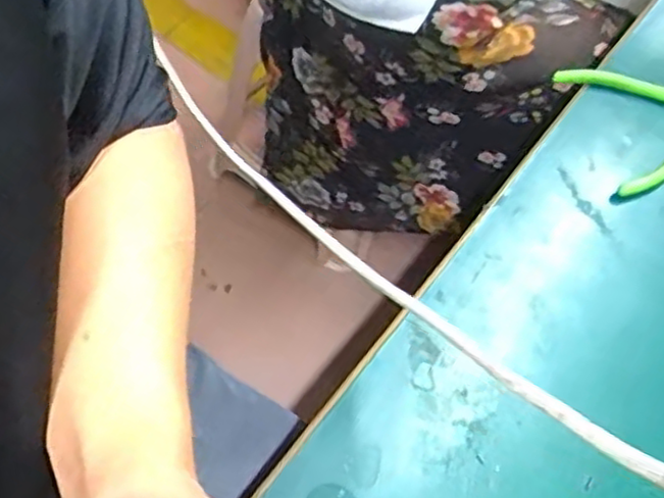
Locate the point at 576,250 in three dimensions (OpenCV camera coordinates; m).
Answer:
(0.161, 0.001, 0.460)

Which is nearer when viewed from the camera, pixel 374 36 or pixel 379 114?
pixel 374 36

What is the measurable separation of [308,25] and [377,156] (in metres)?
0.209

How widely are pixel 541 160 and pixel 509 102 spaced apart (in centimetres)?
34.4

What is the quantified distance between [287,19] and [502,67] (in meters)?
0.294

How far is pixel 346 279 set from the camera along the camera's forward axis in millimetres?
1144

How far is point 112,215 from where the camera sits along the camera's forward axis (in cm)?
32.8

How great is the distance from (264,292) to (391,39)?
20.37 inches

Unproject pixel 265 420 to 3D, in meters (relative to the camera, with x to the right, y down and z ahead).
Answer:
(-0.050, 0.128, 0.524)

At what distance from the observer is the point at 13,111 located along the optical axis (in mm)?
231

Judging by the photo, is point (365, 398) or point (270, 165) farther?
point (270, 165)

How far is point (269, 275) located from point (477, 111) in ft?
1.576

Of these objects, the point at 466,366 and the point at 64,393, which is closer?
the point at 64,393

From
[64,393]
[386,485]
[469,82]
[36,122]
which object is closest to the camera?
[36,122]

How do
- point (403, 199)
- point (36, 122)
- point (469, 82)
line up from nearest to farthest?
point (36, 122)
point (469, 82)
point (403, 199)

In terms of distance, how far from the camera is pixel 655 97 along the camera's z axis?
0.533m

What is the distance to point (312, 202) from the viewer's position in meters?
1.111

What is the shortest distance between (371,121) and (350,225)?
0.232 metres

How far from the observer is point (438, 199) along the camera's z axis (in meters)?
1.012

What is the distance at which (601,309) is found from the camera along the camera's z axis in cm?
44.2

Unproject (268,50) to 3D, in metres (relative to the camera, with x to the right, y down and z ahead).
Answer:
(-0.088, -0.275, 0.970)

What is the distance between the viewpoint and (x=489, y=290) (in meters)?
0.443

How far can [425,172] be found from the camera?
0.973 metres
